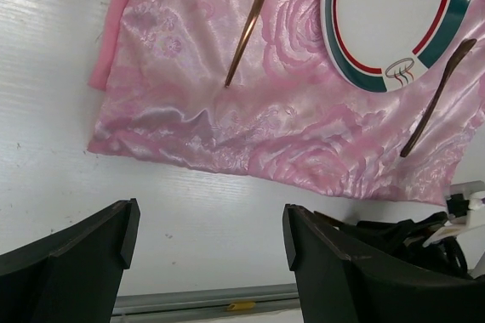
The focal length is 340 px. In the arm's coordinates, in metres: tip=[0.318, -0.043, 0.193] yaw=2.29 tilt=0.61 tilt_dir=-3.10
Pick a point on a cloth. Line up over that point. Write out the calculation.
Cloth: at (291, 123)
Where the gripper would land: (140, 120)
Error right in the picture ≈ 0.157 m
Error up in the picture ≈ -0.022 m
Picture right, in the arm's axes = (cos(yaw), sin(yaw)) = (cos(2.29), sin(2.29)) = (-0.659, 0.752)
Picture up, in the arm's axes = (-sin(yaw), cos(yaw)) = (-0.752, -0.659)
Move = error right × picture right + error up × picture up = 0.157 × (-0.659, 0.752) + (-0.022) × (-0.752, -0.659) = (-0.087, 0.133) m
Goal = tip + move = (0.318, -0.043) + (-0.087, 0.133) = (0.231, 0.090) m
Length of the move = √((-0.087)² + 0.133²) = 0.159 m
Lined up to begin with (within 0.02 m)? 0.159 ≥ 0.02, so no
